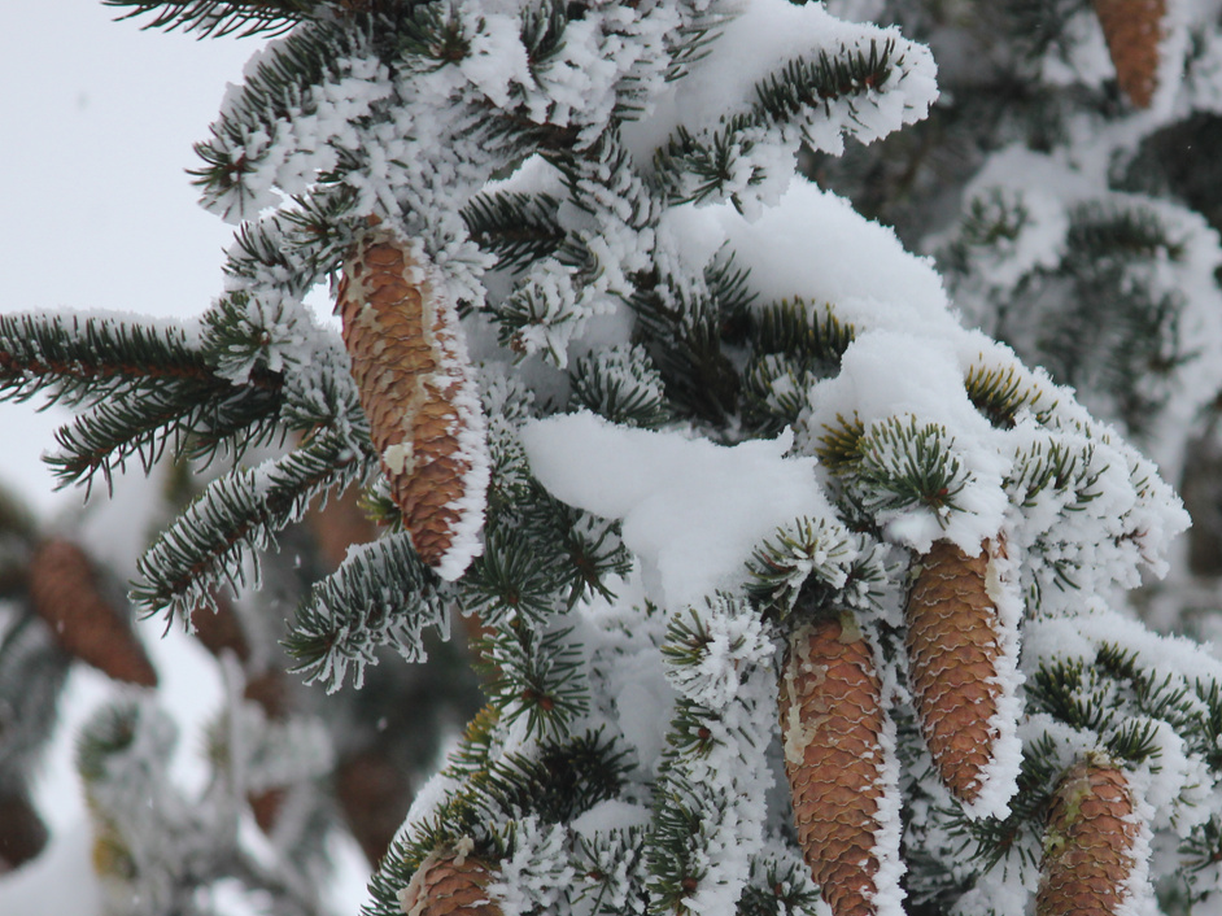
<question>Is the hanging pine cone at (418,396) more than 0.027 meters wide, edge to edge? Answer yes or no.</question>
<answer>yes</answer>
<question>Check the length of the hanging pine cone at (418,396). Report lengths in metres. Reply in plain English.</question>
<answer>It comes to about 0.125 meters.</answer>
